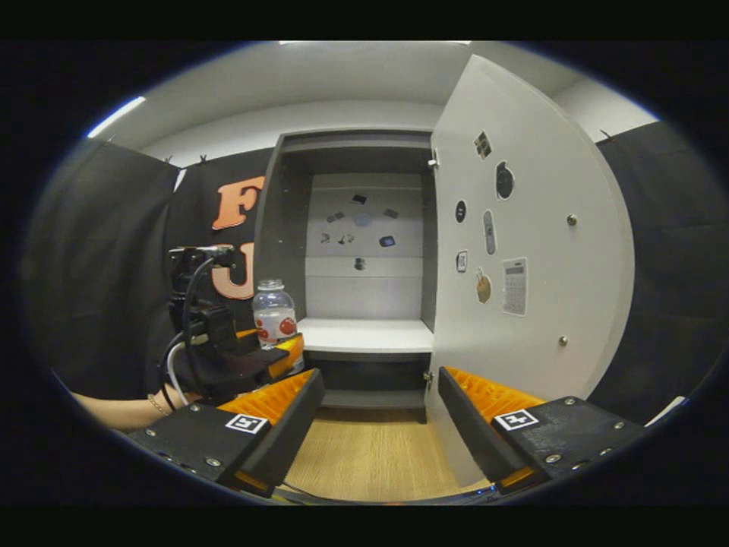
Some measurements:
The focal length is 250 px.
Is the spot at (291, 161) farther from the camera than the spot at (266, 424)?
Yes
What's the depth to the spot at (254, 169)?
39.9 inches
Give the depth of the spot at (254, 451) relative to the camera.
2.2 inches
What's the depth to the spot at (372, 372)?
30.4 inches
What's the depth of the spot at (430, 221) in this frame?
26.8 inches
How far does the spot at (339, 255) lie from the point of view of this shot?
31.4 inches
Straight-line distance, the spot at (254, 451) to the spot at (254, 169)?
49.1 inches
